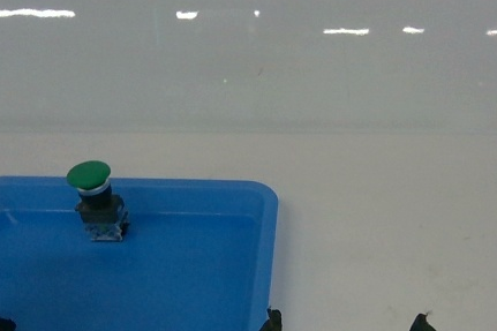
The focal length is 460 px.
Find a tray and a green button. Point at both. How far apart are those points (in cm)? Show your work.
Tray: at (135, 326), depth ≈ 38.2 cm
Green button: at (89, 174), depth ≈ 41.1 cm
Gap in the image plane ≈ 14.0 cm
Depth gap = 41.1 - 38.2 = 2.9 cm
Total distance = √(gap in the image plane² + depth gap²) = √(14.0² + 2.9²) = 14.3 cm
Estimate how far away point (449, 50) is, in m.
0.597
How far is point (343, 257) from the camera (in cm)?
44.9
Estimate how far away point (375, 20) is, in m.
0.579
